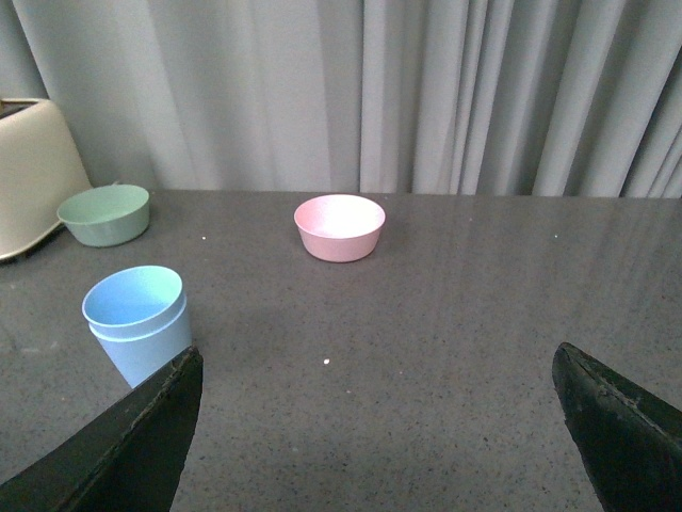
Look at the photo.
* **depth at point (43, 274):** 53.2cm
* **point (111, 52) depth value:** 64.4cm
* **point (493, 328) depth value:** 44.9cm
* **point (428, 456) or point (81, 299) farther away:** point (81, 299)
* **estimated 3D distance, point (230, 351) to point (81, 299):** 21.0cm
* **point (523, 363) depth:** 40.8cm
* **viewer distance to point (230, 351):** 42.1cm
